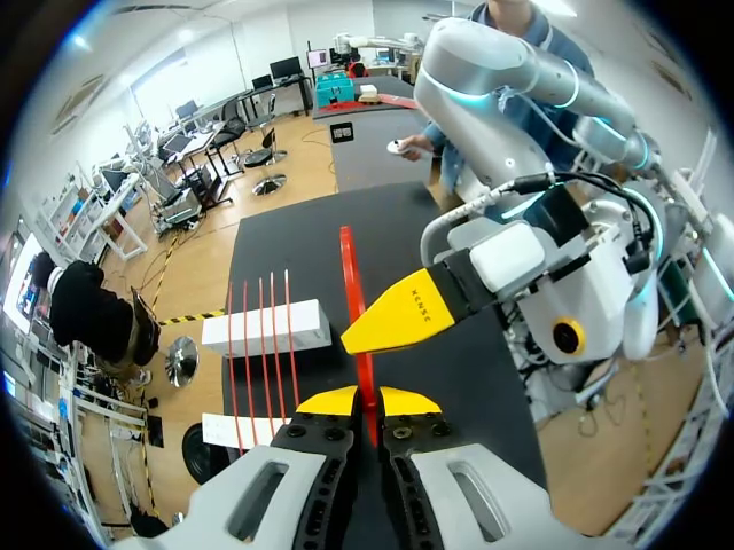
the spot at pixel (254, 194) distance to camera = 2.2 m
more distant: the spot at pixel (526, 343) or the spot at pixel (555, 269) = the spot at pixel (526, 343)
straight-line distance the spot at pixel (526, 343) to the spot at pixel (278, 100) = 5.0 m
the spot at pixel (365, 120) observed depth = 1.4 m
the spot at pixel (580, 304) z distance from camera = 0.1 m
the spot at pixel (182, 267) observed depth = 1.7 m
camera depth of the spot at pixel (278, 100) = 3.3 m
